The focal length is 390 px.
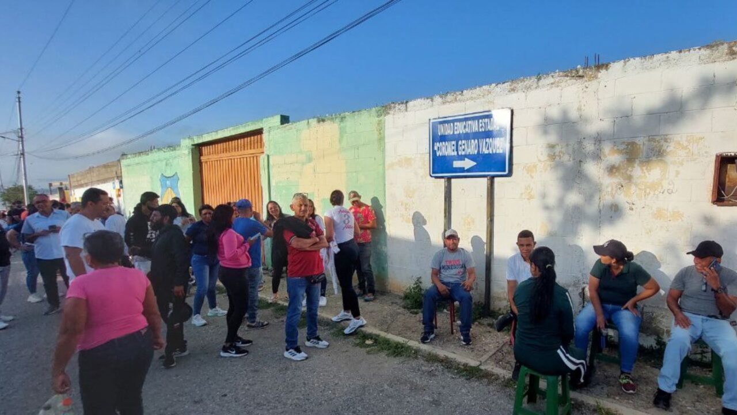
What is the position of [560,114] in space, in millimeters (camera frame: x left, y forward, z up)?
(-2201, 4469, 1059)

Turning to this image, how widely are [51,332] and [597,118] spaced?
7365 mm

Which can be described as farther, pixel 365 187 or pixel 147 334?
pixel 365 187

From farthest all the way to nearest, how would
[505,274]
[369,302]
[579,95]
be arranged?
[369,302] > [505,274] > [579,95]

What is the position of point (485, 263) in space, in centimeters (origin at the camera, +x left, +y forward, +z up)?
(-158, 527, -75)

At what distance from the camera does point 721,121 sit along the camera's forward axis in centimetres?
354

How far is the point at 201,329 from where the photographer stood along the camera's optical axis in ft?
17.3

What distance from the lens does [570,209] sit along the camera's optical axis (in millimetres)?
4477

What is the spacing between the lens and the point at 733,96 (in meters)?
3.47

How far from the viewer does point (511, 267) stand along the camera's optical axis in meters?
4.20

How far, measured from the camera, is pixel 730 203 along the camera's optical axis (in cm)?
354

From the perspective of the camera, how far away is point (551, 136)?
14.9ft

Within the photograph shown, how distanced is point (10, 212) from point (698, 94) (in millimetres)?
12977

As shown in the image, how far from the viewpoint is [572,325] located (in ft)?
9.19

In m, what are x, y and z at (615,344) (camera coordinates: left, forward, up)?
(-2.67, 4.20, -1.47)

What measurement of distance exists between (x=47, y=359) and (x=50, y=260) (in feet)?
7.52

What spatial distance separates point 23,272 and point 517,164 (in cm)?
1193

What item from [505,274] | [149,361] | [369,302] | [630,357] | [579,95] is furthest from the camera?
[369,302]

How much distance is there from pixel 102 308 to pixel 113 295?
0.08m

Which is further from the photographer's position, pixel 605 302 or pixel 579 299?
pixel 579 299

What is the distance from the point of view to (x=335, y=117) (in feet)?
23.2

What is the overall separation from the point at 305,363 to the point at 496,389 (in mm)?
1919

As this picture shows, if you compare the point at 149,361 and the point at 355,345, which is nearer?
the point at 149,361
